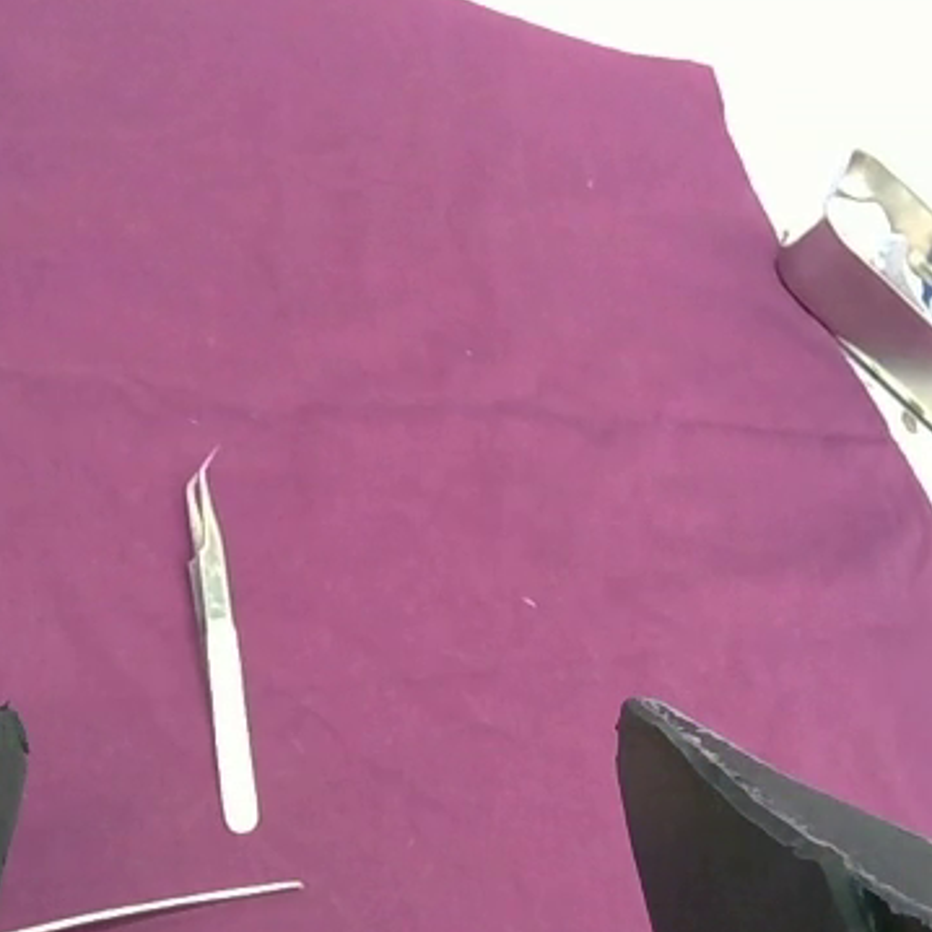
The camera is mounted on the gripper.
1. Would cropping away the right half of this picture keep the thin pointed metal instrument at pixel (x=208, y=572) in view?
yes
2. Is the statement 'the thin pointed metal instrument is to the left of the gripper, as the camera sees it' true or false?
true
